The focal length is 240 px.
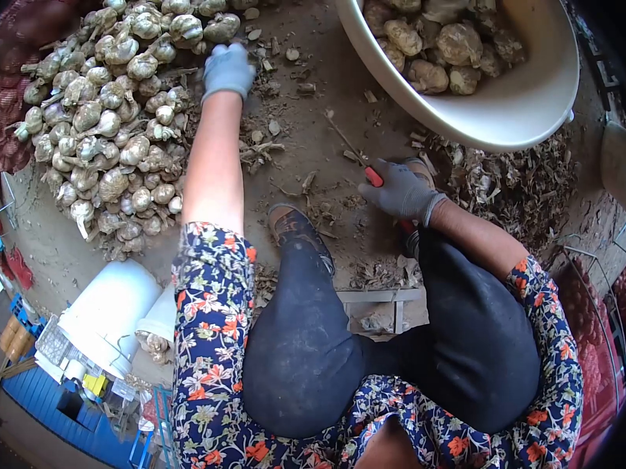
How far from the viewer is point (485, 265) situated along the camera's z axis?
25.1 centimetres

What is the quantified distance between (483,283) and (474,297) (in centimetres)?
2.5

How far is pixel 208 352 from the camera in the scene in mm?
166

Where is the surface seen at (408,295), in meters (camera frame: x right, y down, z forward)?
(0.271, 0.167, 0.624)

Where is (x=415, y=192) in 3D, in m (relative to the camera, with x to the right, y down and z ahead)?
(0.138, -0.057, 0.299)

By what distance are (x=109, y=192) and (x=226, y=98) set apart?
309mm

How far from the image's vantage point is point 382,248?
56.9 cm

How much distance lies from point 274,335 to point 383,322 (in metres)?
0.618

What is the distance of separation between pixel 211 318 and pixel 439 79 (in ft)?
1.310

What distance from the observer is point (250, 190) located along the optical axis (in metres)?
0.510

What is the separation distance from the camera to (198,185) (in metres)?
0.241

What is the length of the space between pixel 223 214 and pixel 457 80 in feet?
1.188

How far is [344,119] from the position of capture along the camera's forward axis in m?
0.410

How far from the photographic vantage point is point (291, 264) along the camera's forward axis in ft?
1.207

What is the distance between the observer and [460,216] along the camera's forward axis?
10.71 inches

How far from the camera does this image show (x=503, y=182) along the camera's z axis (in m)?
0.419

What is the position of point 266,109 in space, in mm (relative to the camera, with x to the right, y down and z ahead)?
(-84, -237, 406)

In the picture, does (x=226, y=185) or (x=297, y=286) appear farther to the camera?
(x=297, y=286)

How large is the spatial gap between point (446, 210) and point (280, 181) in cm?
33.4
